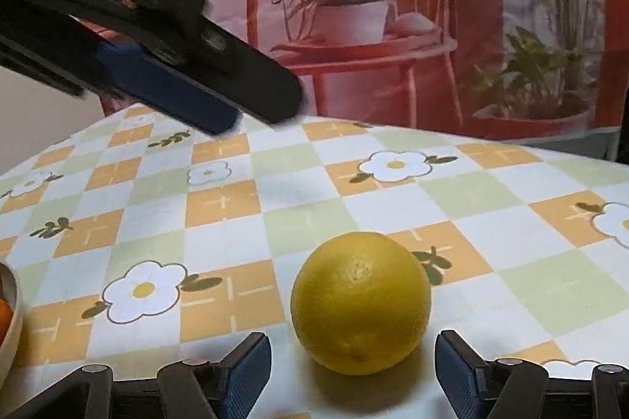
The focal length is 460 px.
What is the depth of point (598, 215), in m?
0.265
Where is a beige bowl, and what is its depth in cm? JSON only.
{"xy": [2, 357], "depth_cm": 17.4}
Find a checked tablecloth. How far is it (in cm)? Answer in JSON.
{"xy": [559, 271], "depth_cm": 22.8}
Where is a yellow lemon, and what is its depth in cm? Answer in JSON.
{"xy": [360, 303], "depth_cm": 15.9}
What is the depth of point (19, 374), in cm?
19.4
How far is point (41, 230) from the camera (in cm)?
32.4
